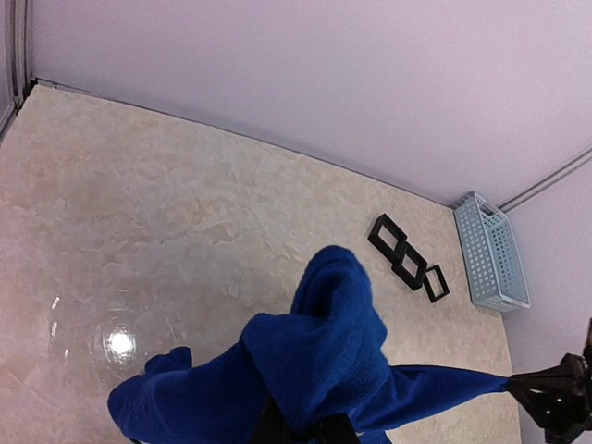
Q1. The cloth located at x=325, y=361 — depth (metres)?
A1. Its depth is about 0.071 m.

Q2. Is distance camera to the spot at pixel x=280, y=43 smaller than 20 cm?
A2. No

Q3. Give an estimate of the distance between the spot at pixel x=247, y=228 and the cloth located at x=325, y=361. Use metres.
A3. Estimated: 0.395 m.

